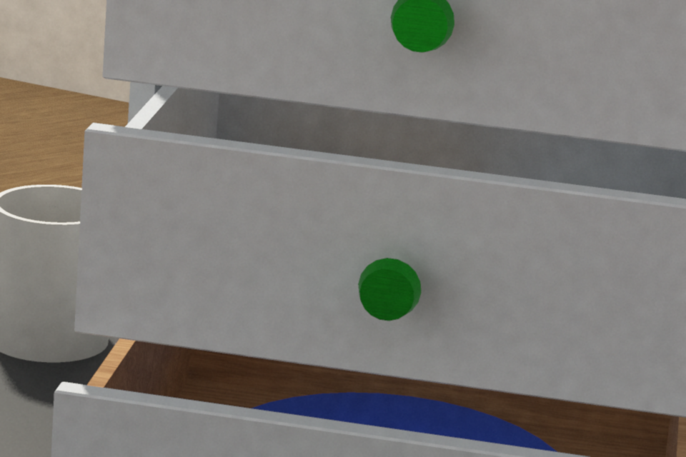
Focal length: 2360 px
how much farther the mug at (41,275) is than the point at (164,261) = 29.6 cm
depth of the point at (599,36) = 102.7 cm
the point at (649,440) vs the point at (587,308) nearer = the point at (587,308)
straight-line distance the mug at (41,275) to the point at (649,440) = 35.9 cm
